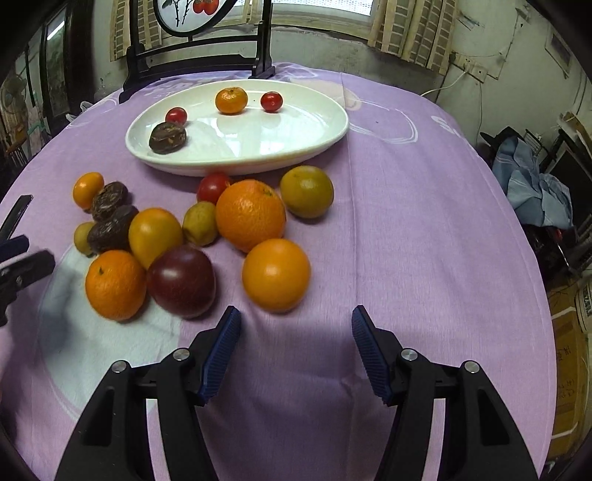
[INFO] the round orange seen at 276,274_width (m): 0.036
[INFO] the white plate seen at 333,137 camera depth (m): 0.182
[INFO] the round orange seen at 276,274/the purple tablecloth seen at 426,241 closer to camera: round orange
